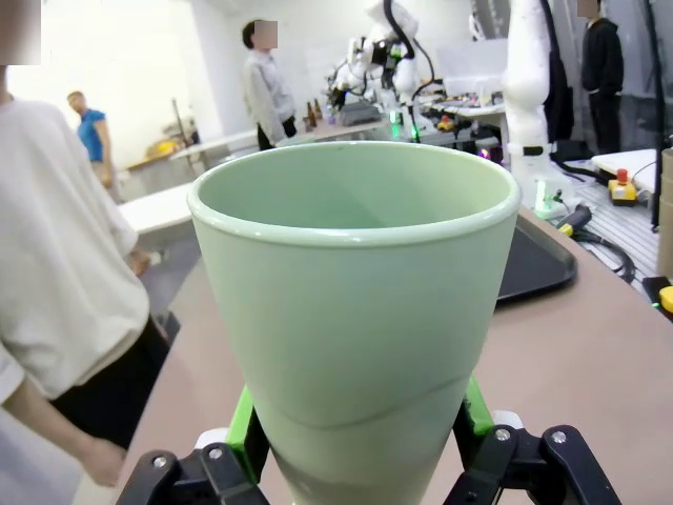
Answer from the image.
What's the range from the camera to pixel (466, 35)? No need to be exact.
The camera is 170 inches from pixel (466, 35).
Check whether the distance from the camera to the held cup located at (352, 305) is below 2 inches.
No.
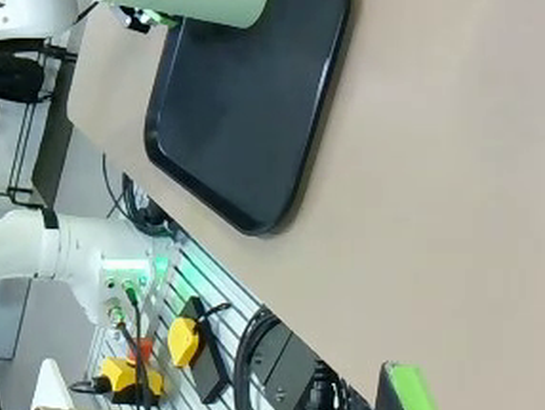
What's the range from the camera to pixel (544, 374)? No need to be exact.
The camera is 14 inches from pixel (544, 374).
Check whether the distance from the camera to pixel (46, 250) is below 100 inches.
Yes.
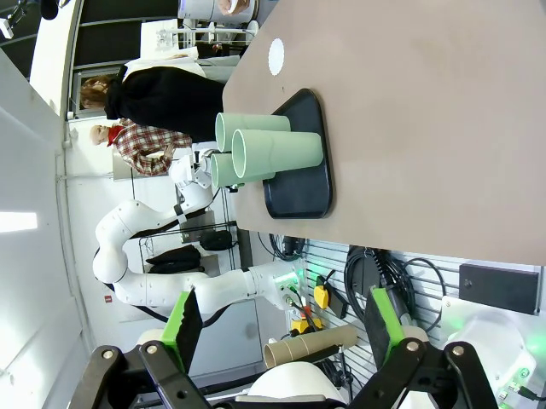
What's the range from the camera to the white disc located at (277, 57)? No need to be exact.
The camera is 28 inches from the white disc located at (277, 57).
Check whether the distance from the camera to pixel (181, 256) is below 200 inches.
Yes.
